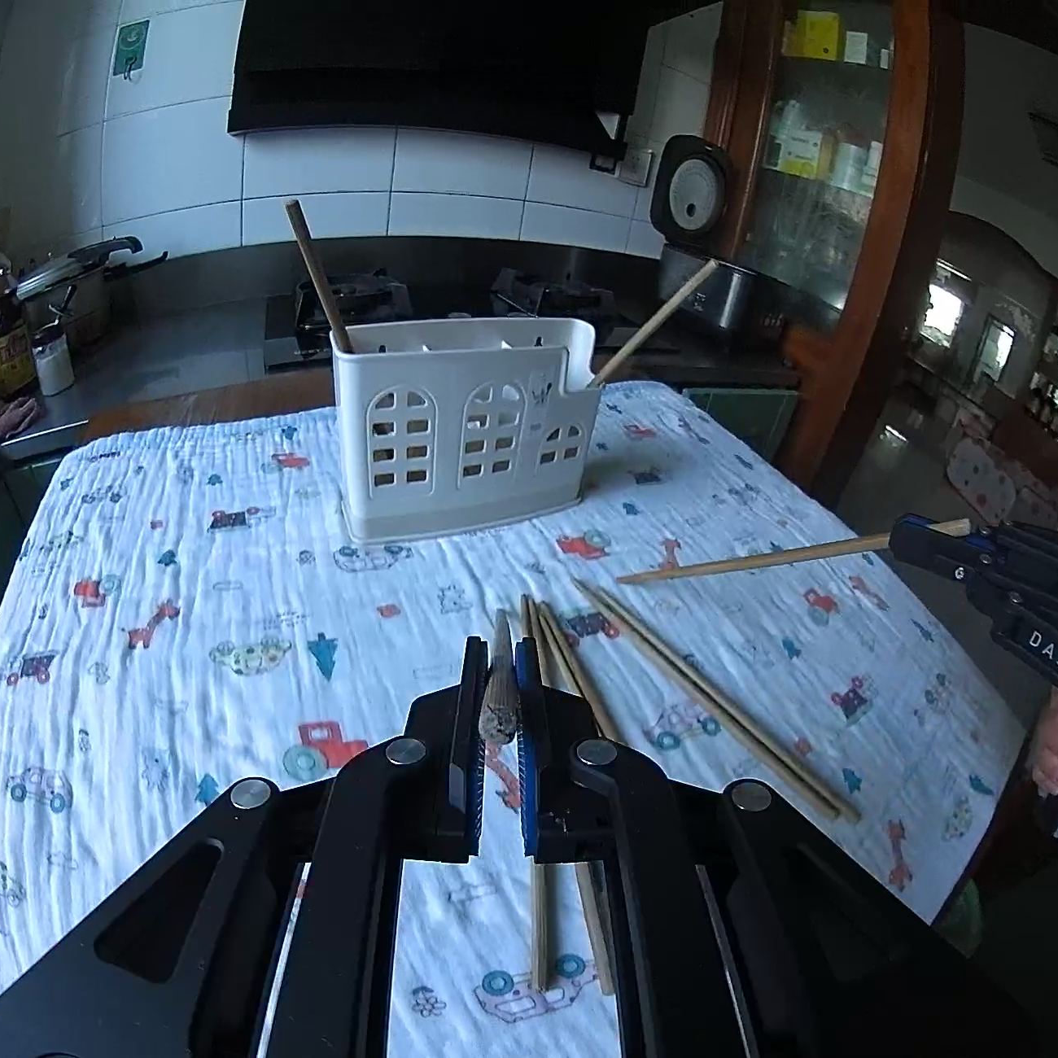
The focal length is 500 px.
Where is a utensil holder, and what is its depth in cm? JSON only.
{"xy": [470, 425], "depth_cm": 32.5}
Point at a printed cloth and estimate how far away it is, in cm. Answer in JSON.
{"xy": [170, 571], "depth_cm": 30.3}
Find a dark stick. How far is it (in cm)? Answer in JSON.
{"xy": [316, 274], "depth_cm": 23.0}
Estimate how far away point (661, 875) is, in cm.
4.7
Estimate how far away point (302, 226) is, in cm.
20.8
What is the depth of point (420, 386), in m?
0.292
